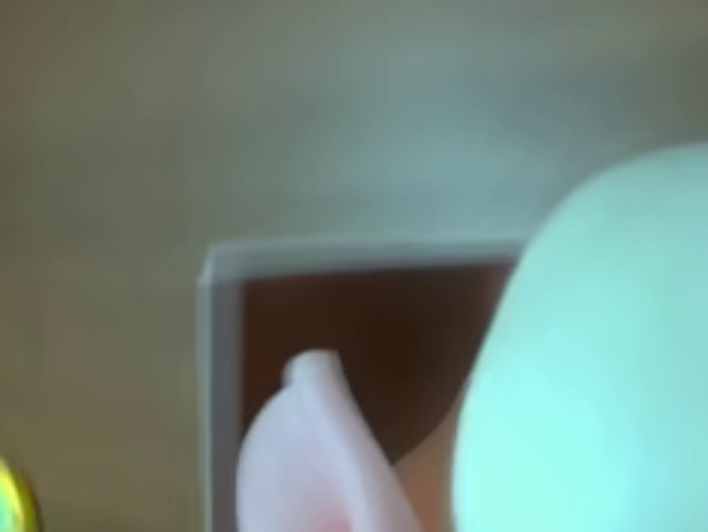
The container at <368, 303> is how far from the camera? A rough figure will do. Tell me briefly. -> The container at <368, 303> is at a depth of 28 cm.
What's nearer the camera in this picture, the spot at <398, 336> or the spot at <153, 189>? Answer in a sentence. -> Checking the spot at <398, 336> against the spot at <153, 189>, the one with less depth is the spot at <398, 336>.
Guess how far the spot at <91, 455> is from the lens. A rough figure will do. Answer in a sentence. -> The estimated depth of the spot at <91, 455> from the camera is 49 cm.
Let me know the depth of the spot at <231, 133>. A rough figure will do. Tell me briefly. -> The scene depth at the spot at <231, 133> is 43 cm.
What's the depth of the spot at <171, 297> in this frame? A rough figure will do. Answer in a sentence. -> Seen from the camera, the spot at <171, 297> lies at a depth of 45 cm.
Given the spot at <294, 234> and the spot at <649, 10>, return the one farther from the camera. Answer in a sentence. -> Between the spot at <649, 10> and the spot at <294, 234>, the one that lies farther from the camera is the spot at <294, 234>.
